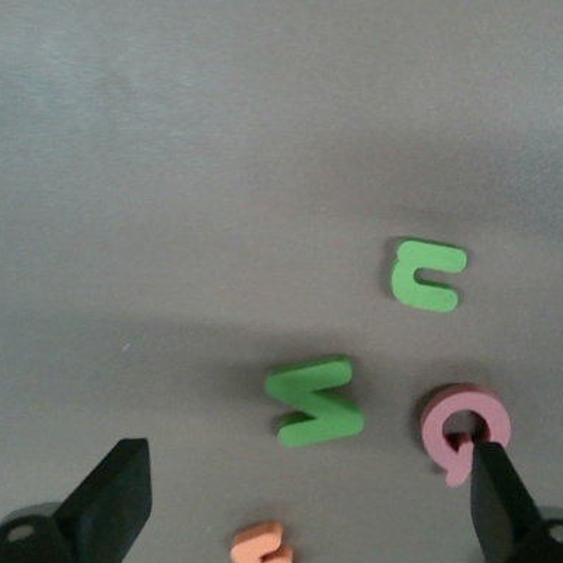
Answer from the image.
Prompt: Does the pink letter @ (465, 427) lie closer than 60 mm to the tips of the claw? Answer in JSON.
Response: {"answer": false}

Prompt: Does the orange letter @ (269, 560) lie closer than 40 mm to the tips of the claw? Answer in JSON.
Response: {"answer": false}

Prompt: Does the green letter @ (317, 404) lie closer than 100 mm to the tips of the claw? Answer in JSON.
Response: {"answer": true}

